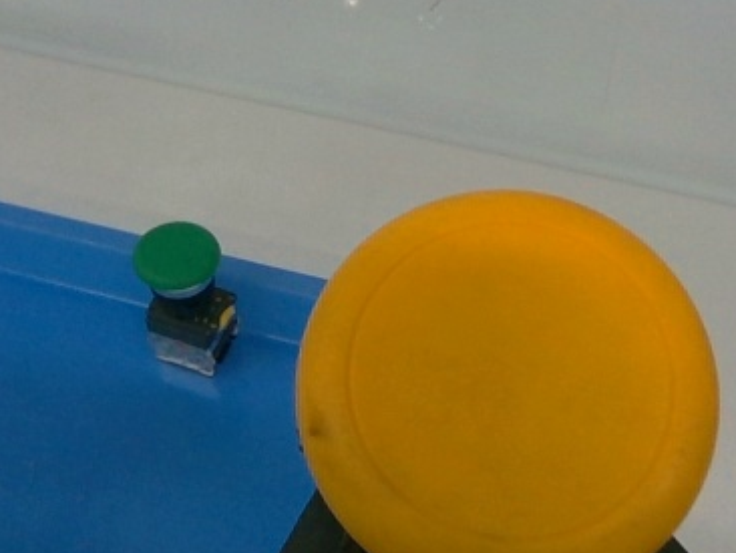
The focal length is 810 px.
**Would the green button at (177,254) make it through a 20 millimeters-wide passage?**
no

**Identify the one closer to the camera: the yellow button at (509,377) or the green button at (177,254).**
yellow button

